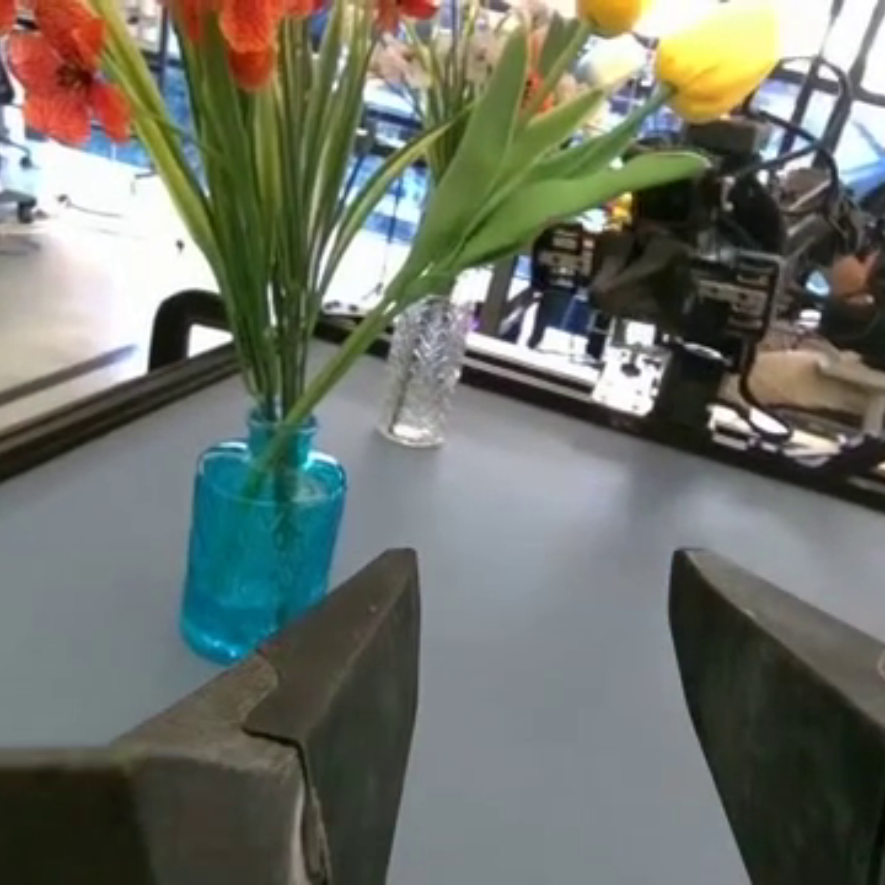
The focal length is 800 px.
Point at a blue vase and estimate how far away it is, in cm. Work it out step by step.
Position in the image: (264, 546)
Edge pixels: (190, 535), (332, 550)
Size in the image = √((332 - 190)² + (550 - 535)²) = 143 px
Actual size ≈ 6.0 cm
Distance = focal length · actual size / size in the image = 800 · 6.0 / 143 = 33.6 cm
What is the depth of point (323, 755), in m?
0.063
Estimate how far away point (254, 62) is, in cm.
22.1
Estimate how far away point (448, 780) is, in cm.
31.1
